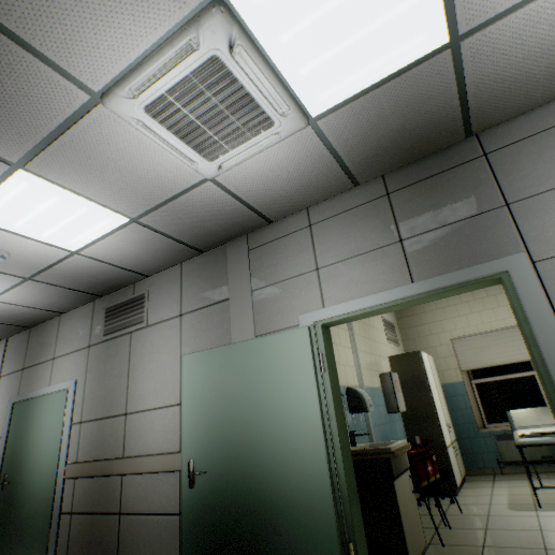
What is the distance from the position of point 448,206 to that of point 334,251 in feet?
3.42

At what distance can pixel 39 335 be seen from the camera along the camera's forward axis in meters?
5.93

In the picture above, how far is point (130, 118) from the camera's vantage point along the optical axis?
2.28 m

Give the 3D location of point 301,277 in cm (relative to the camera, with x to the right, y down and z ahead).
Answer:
(24, 0, 338)

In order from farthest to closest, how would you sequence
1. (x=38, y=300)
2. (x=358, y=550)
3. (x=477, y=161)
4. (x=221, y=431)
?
(x=38, y=300) > (x=221, y=431) > (x=477, y=161) > (x=358, y=550)

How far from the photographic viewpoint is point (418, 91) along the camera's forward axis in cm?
235

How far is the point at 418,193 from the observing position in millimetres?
2950

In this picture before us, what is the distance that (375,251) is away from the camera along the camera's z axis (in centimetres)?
302

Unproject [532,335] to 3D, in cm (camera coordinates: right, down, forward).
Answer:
(171, 38, 224)

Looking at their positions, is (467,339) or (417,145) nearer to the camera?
(417,145)

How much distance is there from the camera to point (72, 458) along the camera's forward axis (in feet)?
14.9

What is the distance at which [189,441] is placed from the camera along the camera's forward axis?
10.8 ft

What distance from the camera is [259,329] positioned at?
3.49 metres

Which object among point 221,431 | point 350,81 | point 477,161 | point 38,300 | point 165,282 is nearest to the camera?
point 350,81

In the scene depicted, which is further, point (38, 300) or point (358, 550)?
point (38, 300)

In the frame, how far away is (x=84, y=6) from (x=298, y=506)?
3431mm

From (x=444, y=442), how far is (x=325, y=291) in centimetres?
381

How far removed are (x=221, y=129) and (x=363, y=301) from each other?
176cm

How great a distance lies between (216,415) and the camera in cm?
324

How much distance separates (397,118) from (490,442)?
20.6 ft

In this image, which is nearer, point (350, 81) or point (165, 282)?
point (350, 81)

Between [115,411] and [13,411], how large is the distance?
2.60 m

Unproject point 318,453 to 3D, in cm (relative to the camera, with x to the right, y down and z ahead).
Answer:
(33, 138, 271)
